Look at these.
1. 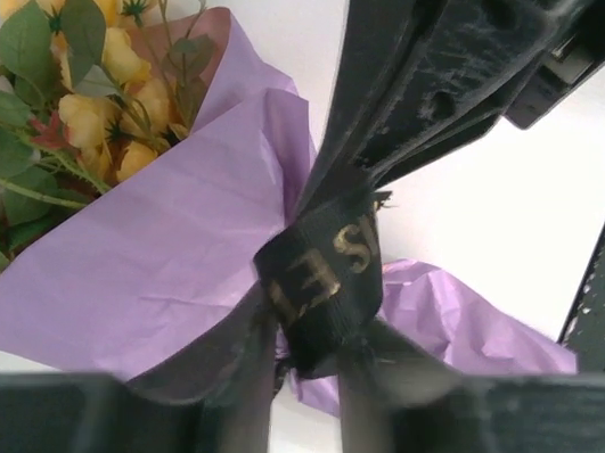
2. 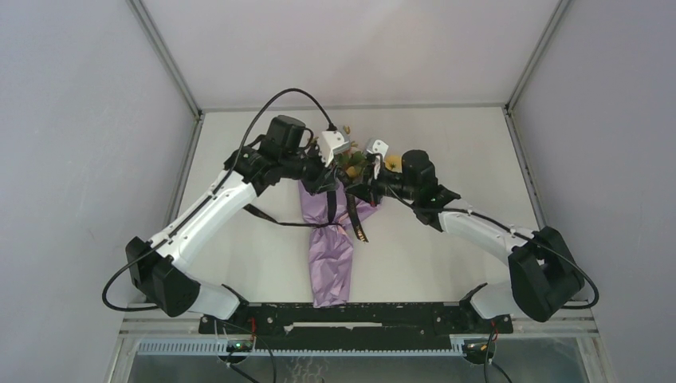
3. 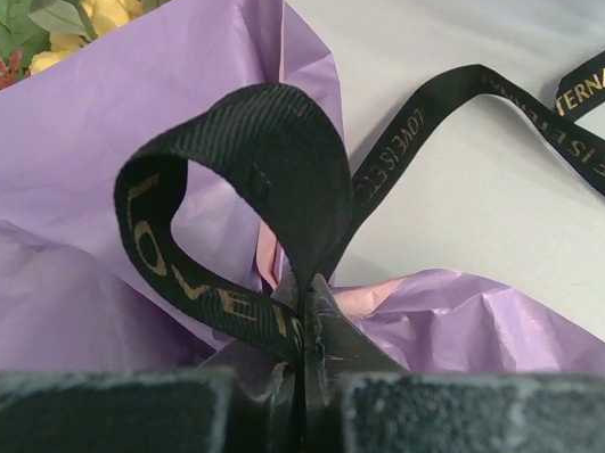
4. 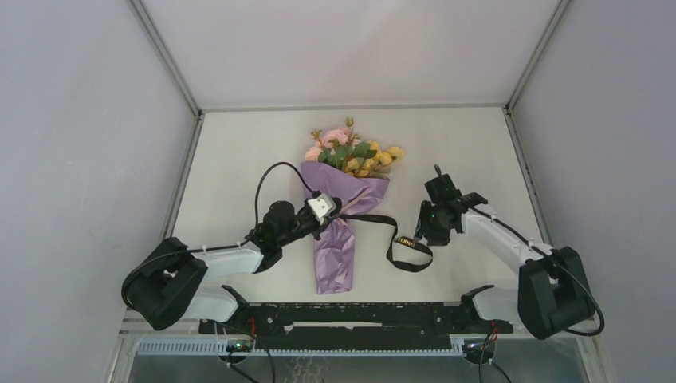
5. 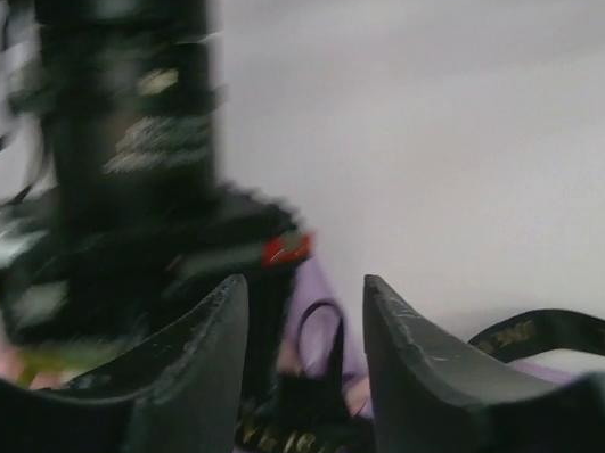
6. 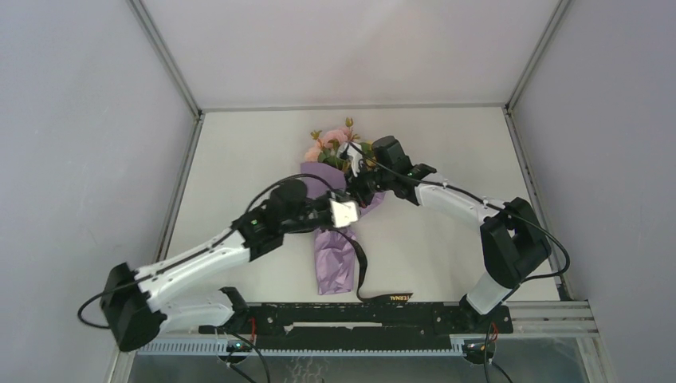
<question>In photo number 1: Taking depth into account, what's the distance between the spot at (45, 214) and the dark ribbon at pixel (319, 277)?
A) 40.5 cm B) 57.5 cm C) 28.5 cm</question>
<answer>C</answer>
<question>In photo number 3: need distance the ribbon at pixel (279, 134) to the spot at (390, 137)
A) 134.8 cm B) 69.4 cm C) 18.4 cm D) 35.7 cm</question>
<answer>C</answer>
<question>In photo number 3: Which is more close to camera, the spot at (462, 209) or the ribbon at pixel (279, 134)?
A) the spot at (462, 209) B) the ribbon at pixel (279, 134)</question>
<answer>B</answer>
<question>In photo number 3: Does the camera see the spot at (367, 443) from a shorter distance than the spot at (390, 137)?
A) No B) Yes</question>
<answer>B</answer>
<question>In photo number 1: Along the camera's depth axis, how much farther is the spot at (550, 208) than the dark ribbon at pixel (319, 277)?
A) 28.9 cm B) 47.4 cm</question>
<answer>A</answer>
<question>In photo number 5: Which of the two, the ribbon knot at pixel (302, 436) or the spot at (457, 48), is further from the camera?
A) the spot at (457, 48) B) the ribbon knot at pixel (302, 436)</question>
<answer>A</answer>
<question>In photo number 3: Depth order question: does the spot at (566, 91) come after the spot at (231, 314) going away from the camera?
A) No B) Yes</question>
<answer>B</answer>
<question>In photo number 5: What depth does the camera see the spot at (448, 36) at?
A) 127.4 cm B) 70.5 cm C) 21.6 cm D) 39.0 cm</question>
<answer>D</answer>
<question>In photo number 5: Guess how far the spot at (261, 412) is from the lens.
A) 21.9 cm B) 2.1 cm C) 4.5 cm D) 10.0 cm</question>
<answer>A</answer>
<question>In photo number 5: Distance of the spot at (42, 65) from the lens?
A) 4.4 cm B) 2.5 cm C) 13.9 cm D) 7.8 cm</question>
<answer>C</answer>
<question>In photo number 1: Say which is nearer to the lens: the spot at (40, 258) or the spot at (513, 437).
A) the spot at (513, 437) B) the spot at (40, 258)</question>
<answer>A</answer>
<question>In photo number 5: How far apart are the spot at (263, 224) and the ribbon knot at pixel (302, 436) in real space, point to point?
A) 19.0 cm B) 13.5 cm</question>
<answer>B</answer>
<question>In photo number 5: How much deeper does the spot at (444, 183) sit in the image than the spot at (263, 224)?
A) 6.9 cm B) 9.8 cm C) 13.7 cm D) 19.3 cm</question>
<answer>D</answer>
